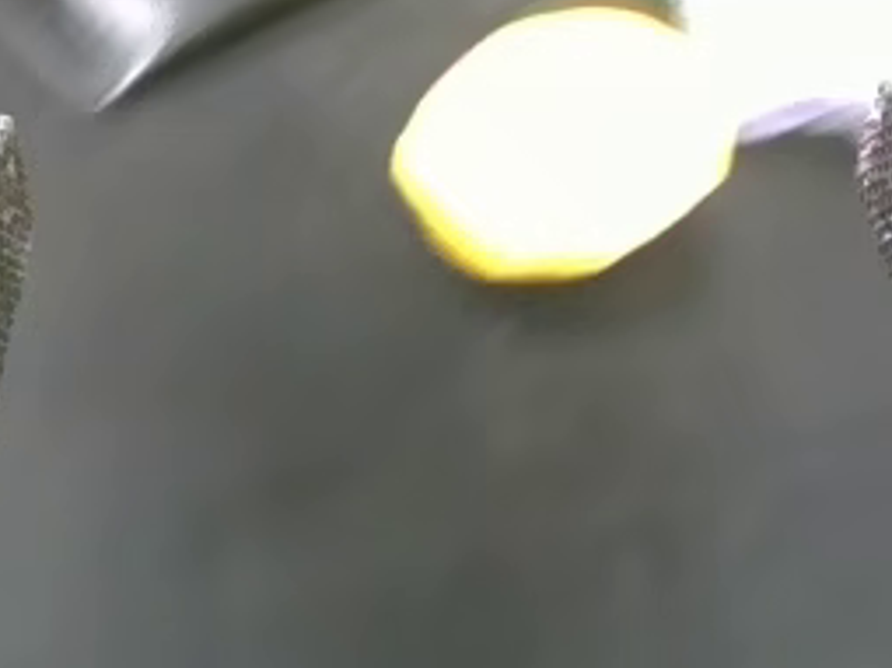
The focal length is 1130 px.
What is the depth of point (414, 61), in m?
0.345
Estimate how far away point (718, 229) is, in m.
0.330
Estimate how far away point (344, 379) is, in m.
0.285
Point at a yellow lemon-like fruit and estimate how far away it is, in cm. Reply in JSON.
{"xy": [564, 145], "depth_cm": 28.1}
